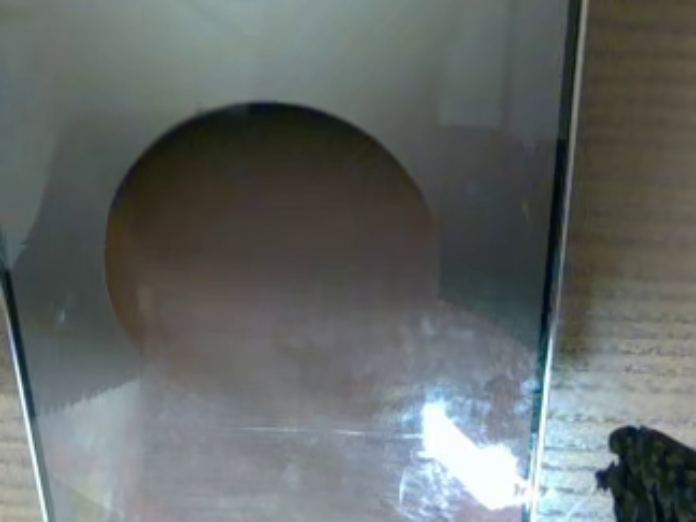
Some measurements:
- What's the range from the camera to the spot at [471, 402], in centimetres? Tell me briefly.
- Looking through the camera, the spot at [471, 402] is about 11.2cm away.
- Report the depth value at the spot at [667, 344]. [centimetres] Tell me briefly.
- The spot at [667, 344] sits 11.4cm from the camera.
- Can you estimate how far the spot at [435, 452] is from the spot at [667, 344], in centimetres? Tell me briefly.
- distance from the spot at [667, 344] to the spot at [435, 452] is roughly 4.0cm
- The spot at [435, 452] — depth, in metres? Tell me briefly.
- The distance between the lens and the spot at [435, 452] is 0.115m.
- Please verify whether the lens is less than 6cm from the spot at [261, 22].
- No.
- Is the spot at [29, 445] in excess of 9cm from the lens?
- Yes.
